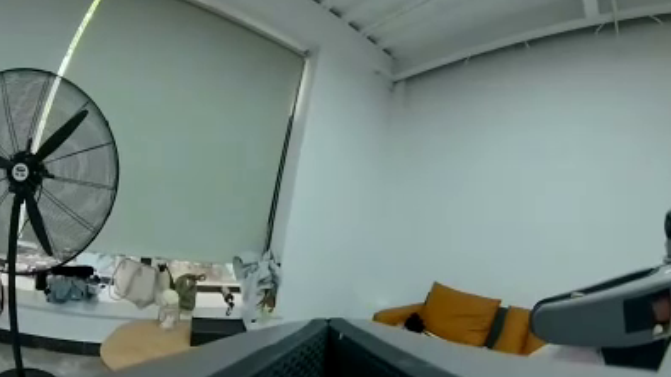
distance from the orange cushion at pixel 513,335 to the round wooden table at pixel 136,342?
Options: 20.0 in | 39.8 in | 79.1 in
79.1 in
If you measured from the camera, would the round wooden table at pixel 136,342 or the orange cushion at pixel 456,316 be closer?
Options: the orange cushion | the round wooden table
the round wooden table
